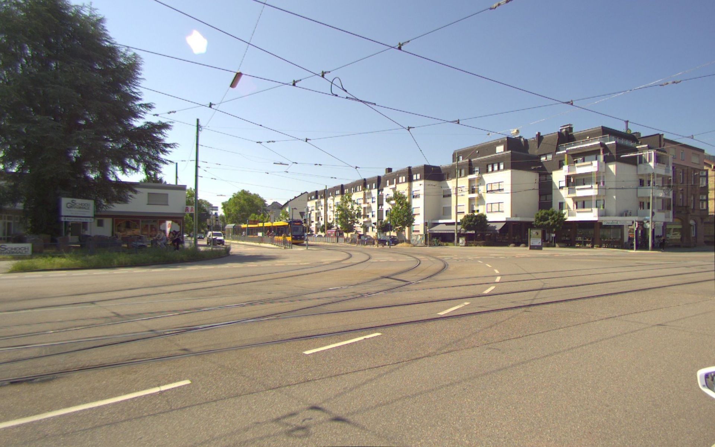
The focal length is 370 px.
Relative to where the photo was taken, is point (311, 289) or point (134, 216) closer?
point (311, 289)

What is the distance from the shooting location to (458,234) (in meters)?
48.5

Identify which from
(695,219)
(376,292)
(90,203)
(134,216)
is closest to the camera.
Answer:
(376,292)

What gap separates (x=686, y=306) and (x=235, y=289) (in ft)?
34.0

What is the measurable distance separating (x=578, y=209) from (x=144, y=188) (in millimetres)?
52491

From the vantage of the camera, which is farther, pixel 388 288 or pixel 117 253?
pixel 117 253

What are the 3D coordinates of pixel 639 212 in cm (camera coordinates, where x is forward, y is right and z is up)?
(4658, 3551, 168)

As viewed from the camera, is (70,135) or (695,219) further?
(695,219)

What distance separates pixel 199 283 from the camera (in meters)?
10.8

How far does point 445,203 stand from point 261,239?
29.7 meters

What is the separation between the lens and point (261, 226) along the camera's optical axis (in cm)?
6078

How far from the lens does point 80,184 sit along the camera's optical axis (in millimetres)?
27623

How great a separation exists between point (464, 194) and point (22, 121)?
4962 cm

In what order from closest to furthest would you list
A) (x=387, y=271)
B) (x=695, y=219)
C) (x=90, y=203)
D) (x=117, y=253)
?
1. (x=387, y=271)
2. (x=117, y=253)
3. (x=90, y=203)
4. (x=695, y=219)

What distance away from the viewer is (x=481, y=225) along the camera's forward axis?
48.5m

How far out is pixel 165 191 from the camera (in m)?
43.8

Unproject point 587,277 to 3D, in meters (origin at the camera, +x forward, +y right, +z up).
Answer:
(13.05, 8.09, -1.74)

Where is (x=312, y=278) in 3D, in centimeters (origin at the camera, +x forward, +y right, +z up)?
(1212, -158, -165)

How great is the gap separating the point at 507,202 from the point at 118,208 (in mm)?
48100

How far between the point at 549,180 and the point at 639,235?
12.5 metres

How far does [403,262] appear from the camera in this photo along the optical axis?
18766mm

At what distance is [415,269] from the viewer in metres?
15.5

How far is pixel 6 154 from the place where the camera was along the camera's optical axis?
2533 cm
